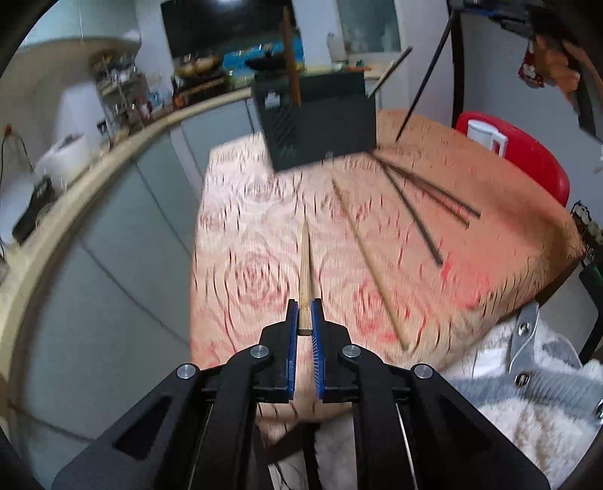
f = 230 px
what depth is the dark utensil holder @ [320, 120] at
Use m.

Approximately 0.348 meters.

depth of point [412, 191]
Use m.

It's 0.305 meters away.

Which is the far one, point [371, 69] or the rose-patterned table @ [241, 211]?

Looks like point [371, 69].

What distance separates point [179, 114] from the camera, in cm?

Roughly 93.8 centimeters from the viewpoint.

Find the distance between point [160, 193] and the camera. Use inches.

Depth: 33.3 inches.

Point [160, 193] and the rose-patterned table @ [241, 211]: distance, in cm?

I get 75.0 centimeters.

